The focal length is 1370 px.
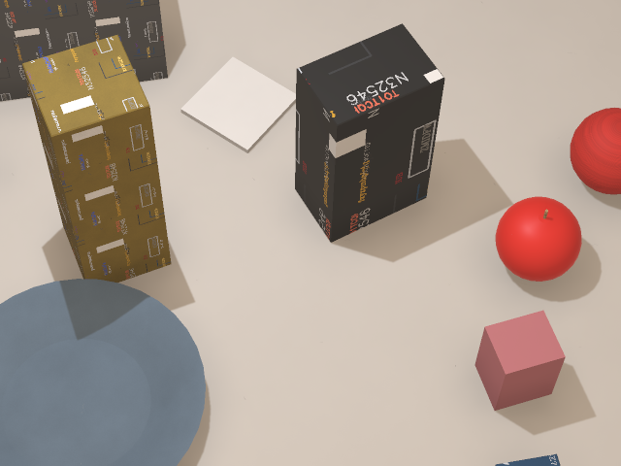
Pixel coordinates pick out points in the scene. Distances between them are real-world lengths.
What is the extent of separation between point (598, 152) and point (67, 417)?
0.48 m

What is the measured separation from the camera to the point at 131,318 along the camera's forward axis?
1.09 m

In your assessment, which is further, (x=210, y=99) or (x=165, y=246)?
(x=210, y=99)

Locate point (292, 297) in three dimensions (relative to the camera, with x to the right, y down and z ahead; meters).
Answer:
(-0.015, 0.053, 1.124)

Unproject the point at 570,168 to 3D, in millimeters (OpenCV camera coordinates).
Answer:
(226, -56, 1197)

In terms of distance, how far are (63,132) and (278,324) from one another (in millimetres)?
263

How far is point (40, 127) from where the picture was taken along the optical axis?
1.02m

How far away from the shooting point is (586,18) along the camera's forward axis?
1.29m

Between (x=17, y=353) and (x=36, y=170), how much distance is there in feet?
0.60

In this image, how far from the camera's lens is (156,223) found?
1.08 metres

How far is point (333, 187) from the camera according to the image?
1.08 m

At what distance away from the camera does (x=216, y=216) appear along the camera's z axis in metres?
1.17

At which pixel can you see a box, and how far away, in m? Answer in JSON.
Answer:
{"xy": [101, 158], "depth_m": 0.984}

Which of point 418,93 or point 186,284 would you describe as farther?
point 186,284

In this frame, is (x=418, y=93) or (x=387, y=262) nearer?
(x=418, y=93)

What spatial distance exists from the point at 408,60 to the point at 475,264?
195mm

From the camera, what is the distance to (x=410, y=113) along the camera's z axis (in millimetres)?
1054

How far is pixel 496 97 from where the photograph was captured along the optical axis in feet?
4.06
